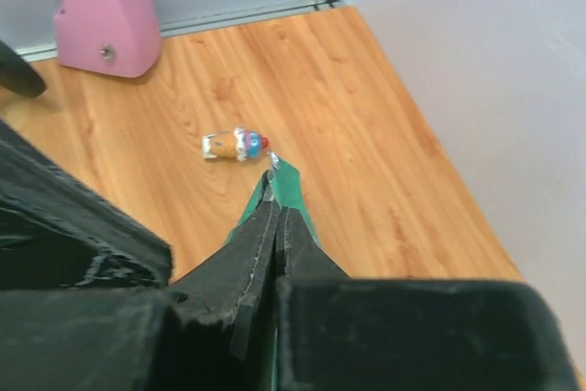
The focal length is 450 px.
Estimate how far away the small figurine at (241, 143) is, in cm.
54.7
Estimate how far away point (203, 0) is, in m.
0.67
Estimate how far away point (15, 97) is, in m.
0.52
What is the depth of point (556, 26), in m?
0.46
